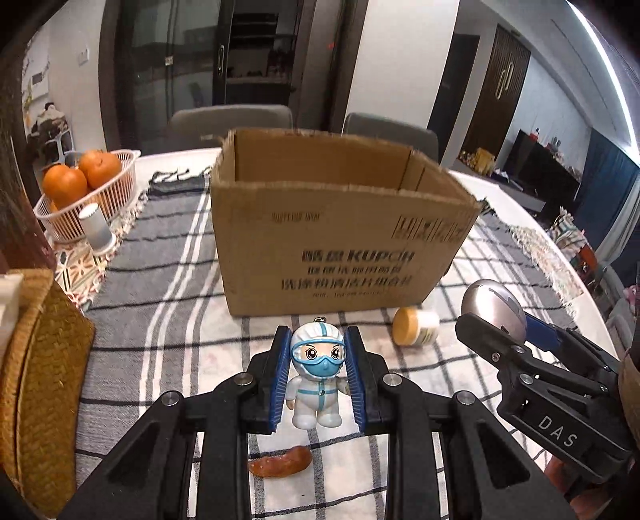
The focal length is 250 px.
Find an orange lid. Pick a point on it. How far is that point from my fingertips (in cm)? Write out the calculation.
Where the fingertips would meet: at (316, 336), depth ≈ 13.1 cm
Orange lid: at (413, 326), depth ≈ 22.7 cm
Ahead = object depth - fingertip depth = 22.7 - 13.1 = 9.6 cm
Right of the fingertips ≈ 9.5 cm
Down from the fingertips ≈ 1.9 cm
Total distance = √(ahead² + right² + down²) = √(9.6² + 9.5² + 1.9²) = 13.6 cm
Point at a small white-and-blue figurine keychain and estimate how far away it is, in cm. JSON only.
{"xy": [317, 376], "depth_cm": 10.2}
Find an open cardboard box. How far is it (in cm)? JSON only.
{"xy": [340, 240], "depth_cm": 18.6}
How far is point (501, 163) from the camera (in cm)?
231.4
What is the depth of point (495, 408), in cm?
20.0
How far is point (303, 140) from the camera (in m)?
0.253
